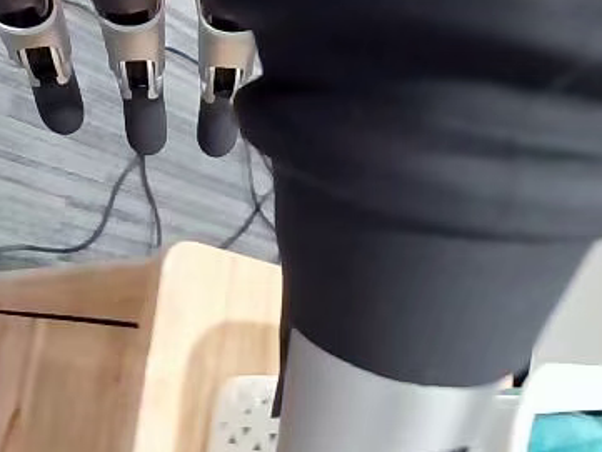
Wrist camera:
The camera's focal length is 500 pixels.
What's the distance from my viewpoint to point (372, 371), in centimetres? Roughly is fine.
7cm
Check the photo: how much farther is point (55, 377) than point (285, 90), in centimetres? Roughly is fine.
22cm
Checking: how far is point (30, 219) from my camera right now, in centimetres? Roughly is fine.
59cm
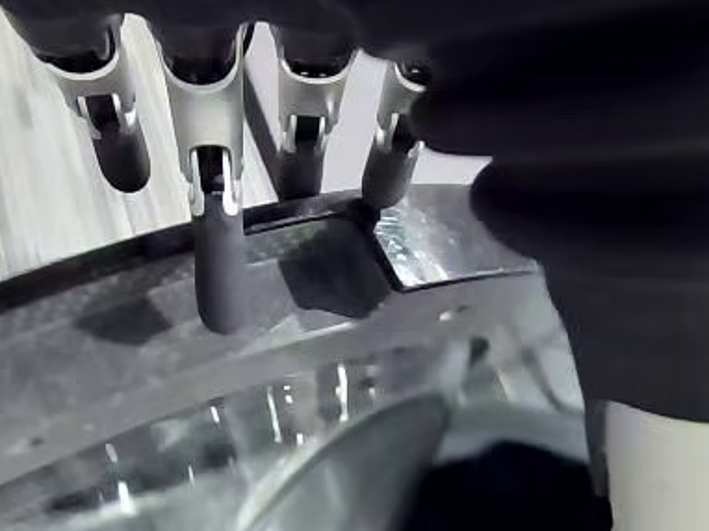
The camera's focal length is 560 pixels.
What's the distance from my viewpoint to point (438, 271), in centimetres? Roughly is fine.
12cm
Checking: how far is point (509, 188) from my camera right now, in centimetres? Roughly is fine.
7cm
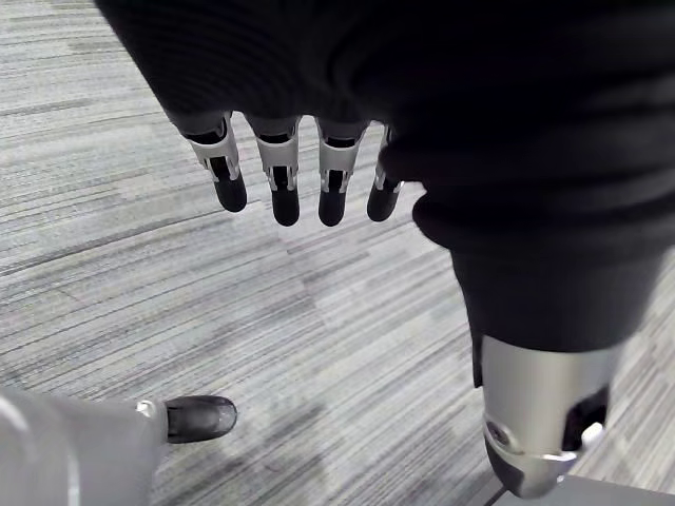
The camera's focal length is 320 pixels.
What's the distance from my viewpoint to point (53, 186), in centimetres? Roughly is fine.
53cm
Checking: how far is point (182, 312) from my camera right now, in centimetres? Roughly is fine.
54cm
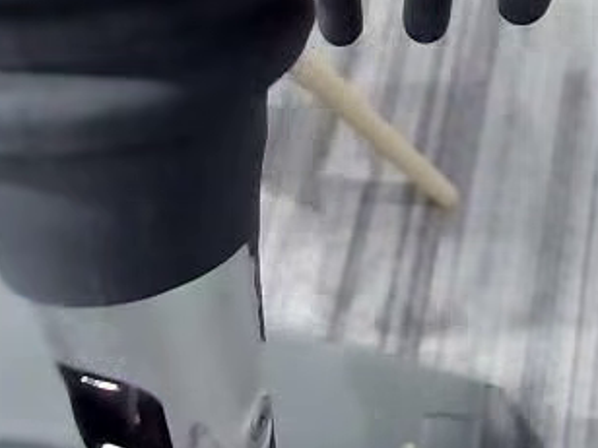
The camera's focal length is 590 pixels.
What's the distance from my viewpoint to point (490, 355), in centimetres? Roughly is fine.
51cm
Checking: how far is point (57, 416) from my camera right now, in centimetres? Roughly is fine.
21cm
